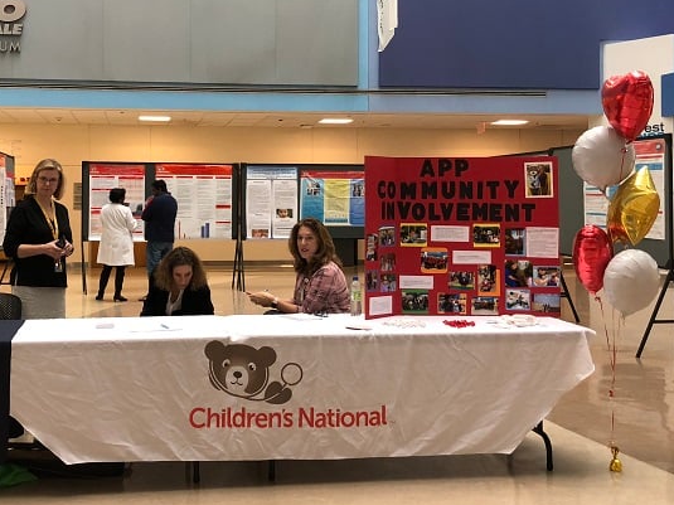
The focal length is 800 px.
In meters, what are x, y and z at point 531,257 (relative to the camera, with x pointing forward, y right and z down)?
(4.43, 1.04, 0.03)

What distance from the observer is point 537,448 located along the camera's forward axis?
4.45 meters

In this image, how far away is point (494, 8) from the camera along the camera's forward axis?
49.3 ft

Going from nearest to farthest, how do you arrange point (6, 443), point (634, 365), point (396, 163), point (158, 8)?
1. point (6, 443)
2. point (396, 163)
3. point (634, 365)
4. point (158, 8)

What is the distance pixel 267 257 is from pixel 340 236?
17.3 ft

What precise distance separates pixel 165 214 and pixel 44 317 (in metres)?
5.62

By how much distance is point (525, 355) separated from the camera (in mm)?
3970

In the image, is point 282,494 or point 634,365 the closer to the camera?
point 282,494

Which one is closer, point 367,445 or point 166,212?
point 367,445

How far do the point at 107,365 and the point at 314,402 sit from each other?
0.96 meters

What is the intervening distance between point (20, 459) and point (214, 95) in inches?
434

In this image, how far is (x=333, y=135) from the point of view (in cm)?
1722

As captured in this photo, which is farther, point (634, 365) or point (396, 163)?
point (634, 365)

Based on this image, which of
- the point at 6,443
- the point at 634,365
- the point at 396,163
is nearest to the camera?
the point at 6,443

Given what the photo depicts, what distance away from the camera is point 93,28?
1339 centimetres

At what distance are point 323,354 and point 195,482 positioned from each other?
86 centimetres

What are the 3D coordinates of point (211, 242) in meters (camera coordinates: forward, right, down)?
(16.71, -2.68, -0.21)

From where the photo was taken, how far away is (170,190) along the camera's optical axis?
11.5m

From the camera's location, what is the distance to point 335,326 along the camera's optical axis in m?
3.95

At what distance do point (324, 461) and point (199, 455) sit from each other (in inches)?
31.3

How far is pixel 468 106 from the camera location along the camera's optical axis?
15.2m

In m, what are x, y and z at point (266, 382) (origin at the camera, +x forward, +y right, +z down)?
(3.66, -0.33, 0.60)

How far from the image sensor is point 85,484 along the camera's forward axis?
12.1 ft
